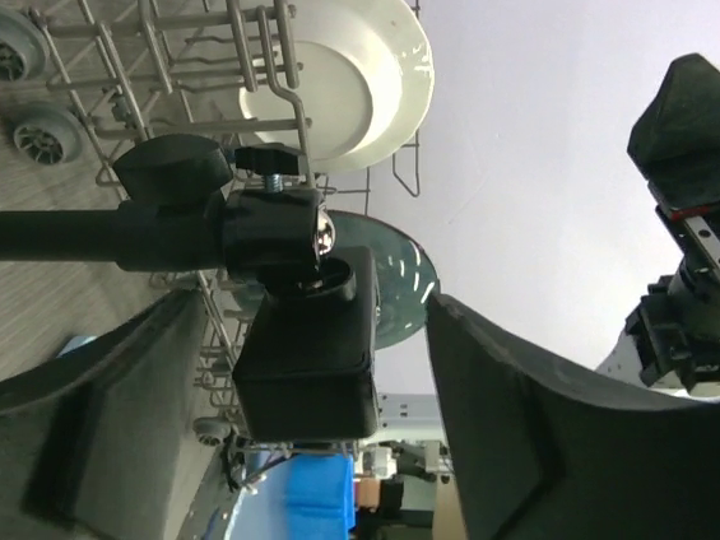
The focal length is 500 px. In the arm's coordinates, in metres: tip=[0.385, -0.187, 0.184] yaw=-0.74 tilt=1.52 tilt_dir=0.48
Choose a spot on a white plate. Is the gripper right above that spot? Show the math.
White plate: at (361, 40)
Spot straight below the gripper: (312, 298)
Error right in the picture ≈ 0.169 m
Error up in the picture ≈ 0.239 m
Picture right, in the arm's axes = (cos(yaw), sin(yaw)) = (cos(-0.74), sin(-0.74)) = (0.738, -0.674)
Picture up, in the arm's axes = (-sin(yaw), cos(yaw)) = (0.674, 0.738)
Move = error right × picture right + error up × picture up = 0.169 × (0.738, -0.674) + 0.239 × (0.674, 0.738) = (0.286, 0.062) m
Target = tip + move = (0.385, -0.187) + (0.286, 0.062) = (0.671, -0.125) m
Length of the move = √(0.286² + 0.062²) = 0.293 m
Lined up (within 0.02 m)? 0.293 ≥ 0.02, so no
